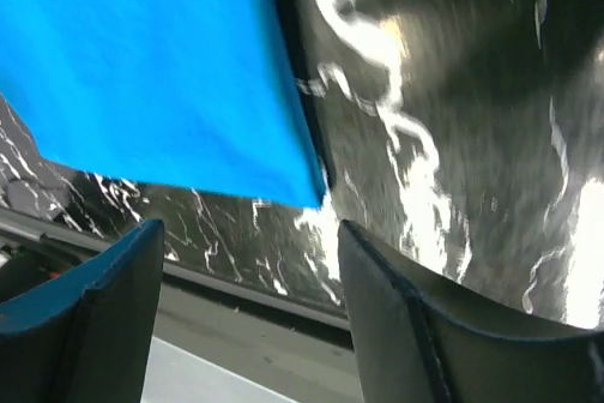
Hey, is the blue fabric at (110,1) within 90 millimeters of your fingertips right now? no
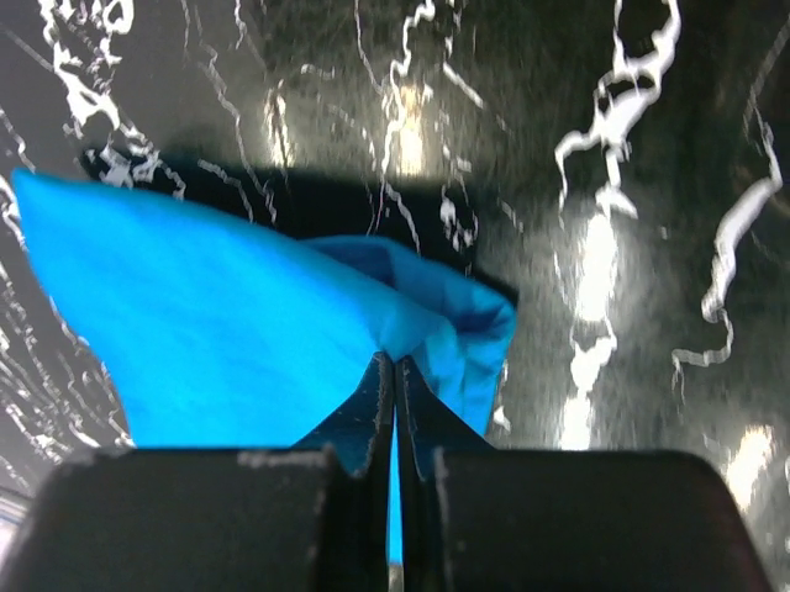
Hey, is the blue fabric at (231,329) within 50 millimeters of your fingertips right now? no
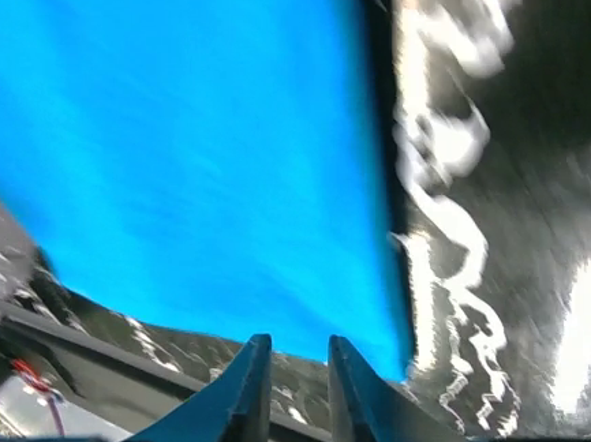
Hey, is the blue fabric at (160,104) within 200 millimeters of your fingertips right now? yes
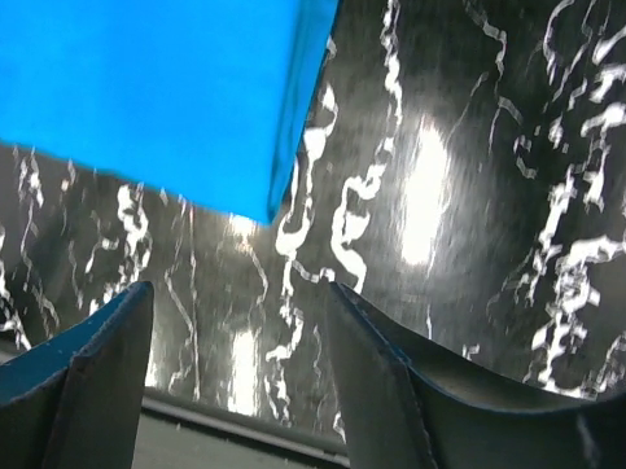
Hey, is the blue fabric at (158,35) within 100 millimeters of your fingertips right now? no
